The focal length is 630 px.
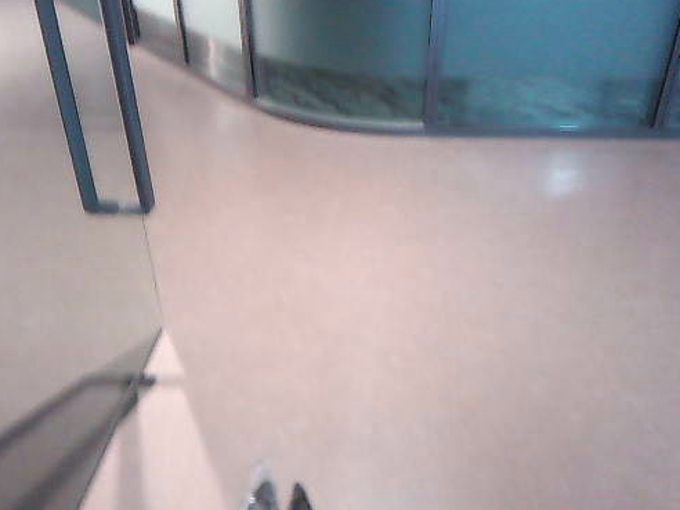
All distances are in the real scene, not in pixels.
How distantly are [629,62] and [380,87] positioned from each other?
1.001 meters

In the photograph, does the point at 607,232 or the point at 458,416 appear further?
the point at 607,232

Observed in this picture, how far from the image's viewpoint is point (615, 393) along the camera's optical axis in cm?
130.7

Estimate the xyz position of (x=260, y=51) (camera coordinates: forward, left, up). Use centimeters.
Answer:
(282.5, 35.7, 91.2)

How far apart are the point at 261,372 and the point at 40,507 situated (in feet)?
1.666

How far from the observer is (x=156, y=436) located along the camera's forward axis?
122.8 cm

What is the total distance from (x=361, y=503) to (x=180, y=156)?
176.1 cm

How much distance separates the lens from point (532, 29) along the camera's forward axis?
2.492m

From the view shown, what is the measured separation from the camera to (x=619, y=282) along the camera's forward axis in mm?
1686

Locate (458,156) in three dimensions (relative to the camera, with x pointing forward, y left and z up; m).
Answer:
(2.493, -0.469, 0.390)

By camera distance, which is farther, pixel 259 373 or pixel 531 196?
pixel 531 196

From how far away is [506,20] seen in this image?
2.480 metres

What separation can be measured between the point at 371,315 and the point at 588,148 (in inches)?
58.32

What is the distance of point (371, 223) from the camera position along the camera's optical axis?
2005 mm

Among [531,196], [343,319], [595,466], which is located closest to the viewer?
[595,466]

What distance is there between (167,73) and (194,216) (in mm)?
1808

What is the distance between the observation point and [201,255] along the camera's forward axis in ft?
6.039

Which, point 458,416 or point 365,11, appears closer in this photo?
point 458,416

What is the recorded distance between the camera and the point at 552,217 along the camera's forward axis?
202.4cm

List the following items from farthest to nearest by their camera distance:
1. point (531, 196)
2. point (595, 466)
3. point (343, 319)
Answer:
1. point (531, 196)
2. point (343, 319)
3. point (595, 466)

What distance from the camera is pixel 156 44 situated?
367.1 centimetres

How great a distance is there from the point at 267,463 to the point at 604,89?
7.124ft

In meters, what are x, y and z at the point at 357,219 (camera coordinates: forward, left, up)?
(2.025, -0.056, 0.116)
